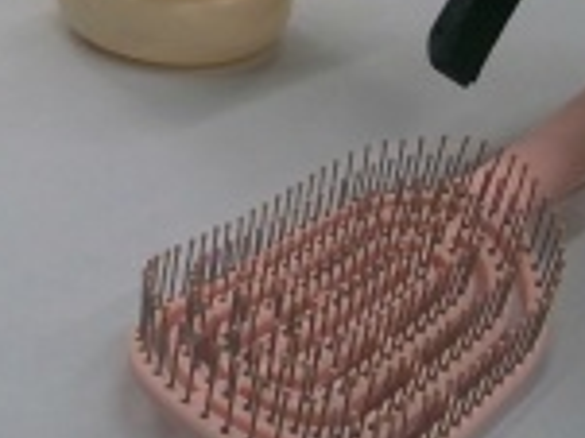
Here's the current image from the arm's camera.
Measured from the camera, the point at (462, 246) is 9.7 in away.
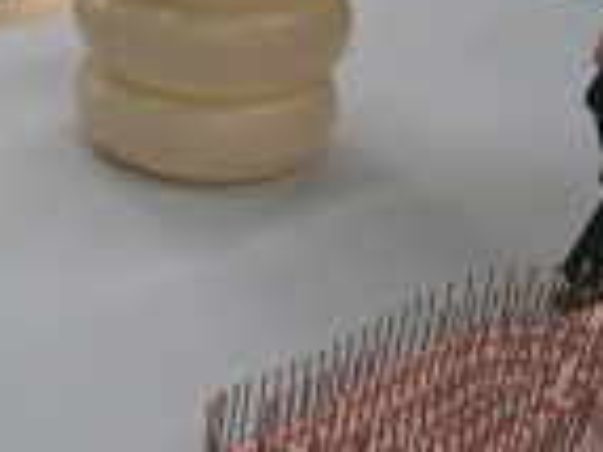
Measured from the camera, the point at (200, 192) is 13.3 in away.
